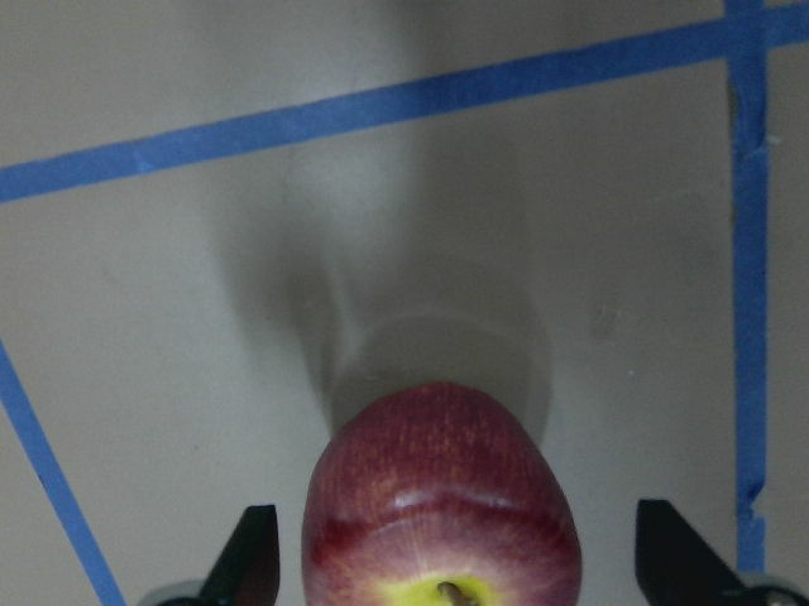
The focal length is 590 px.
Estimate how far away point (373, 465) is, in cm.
15.4
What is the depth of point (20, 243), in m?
0.177
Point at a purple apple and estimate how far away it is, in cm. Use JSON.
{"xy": [436, 505], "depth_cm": 14.5}
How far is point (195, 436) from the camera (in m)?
0.199
